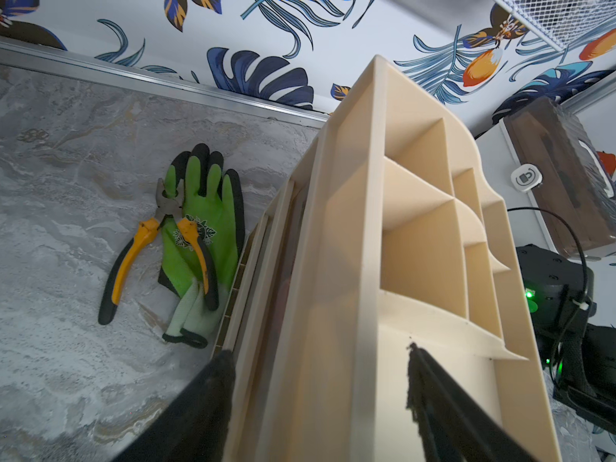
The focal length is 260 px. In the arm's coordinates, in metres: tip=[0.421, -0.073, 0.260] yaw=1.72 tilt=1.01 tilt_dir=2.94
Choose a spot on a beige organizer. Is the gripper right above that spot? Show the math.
Beige organizer: at (376, 276)
Where the gripper would land: (323, 364)
Gap right in the image: about 0.006 m
Gap up in the image: about 0.025 m
Image right, in the arm's axes = (cos(yaw), sin(yaw)) = (cos(1.72), sin(1.72)) = (-0.149, 0.989)
Image up, in the arm's axes = (-sin(yaw), cos(yaw)) = (-0.989, -0.149)
Move = gap right * image right + gap up * image up = 0.006 * (-0.149, 0.989) + 0.025 * (-0.989, -0.149) = (-0.026, 0.002) m
Goal = tip + move = (0.421, -0.073) + (-0.026, 0.002) = (0.395, -0.071) m
Distance to move = sqrt((-0.026)^2 + 0.002^2) = 0.026 m
Lined up (within 0.02 m)? 0.026 >= 0.02, so no
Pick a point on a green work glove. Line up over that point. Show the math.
Green work glove: at (214, 204)
Where the gripper would land: (323, 364)
Gap right in the image: about -0.034 m
Gap up in the image: about 0.168 m
Image right, in the arm's axes = (cos(yaw), sin(yaw)) = (cos(1.72), sin(1.72)) = (-0.149, 0.989)
Image up, in the arm's axes = (-sin(yaw), cos(yaw)) = (-0.989, -0.149)
Move = gap right * image right + gap up * image up = -0.034 * (-0.149, 0.989) + 0.168 * (-0.989, -0.149) = (-0.161, -0.059) m
Goal = tip + move = (0.421, -0.073) + (-0.161, -0.059) = (0.260, -0.132) m
Distance to move = sqrt((-0.161)^2 + (-0.059)^2) = 0.171 m
Lined up already (within 0.02 m)? 0.171 >= 0.02, so no
